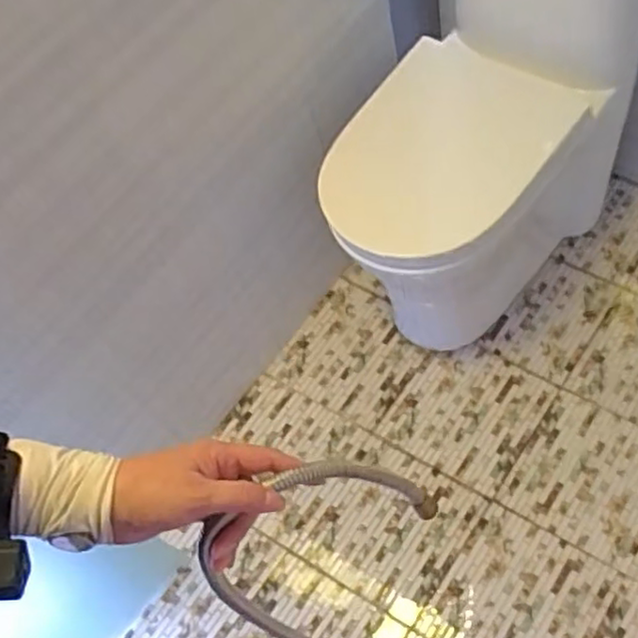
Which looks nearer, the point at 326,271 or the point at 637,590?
the point at 637,590

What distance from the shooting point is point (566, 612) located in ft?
3.521

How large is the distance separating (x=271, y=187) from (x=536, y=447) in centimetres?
69.8

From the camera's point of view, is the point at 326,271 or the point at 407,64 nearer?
the point at 407,64

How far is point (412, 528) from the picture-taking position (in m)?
1.233

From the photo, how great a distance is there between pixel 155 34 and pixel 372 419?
741 mm

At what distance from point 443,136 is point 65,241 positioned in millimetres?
761

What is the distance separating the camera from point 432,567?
46.81 inches

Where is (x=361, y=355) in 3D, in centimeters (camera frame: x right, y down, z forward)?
(10.4, 9.3, 146.2)

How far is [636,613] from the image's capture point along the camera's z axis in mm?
1040

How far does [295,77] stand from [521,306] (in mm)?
630

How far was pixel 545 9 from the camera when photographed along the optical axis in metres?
1.264

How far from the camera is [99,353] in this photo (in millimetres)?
1129

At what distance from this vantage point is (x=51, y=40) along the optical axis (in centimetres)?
94.3

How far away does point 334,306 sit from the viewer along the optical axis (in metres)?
1.546

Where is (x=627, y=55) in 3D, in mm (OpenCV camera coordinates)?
(590, -482, 1276)

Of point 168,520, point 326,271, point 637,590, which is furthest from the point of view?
point 326,271

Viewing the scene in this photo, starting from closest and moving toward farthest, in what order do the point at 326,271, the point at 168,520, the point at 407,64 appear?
the point at 168,520
the point at 407,64
the point at 326,271

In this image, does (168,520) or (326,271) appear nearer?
(168,520)

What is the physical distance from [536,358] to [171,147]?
2.551 ft

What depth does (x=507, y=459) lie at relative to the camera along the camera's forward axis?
1265 millimetres

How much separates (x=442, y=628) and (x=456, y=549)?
0.491 feet

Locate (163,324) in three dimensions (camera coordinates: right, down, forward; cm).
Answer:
(-24.2, 2.8, 120.4)
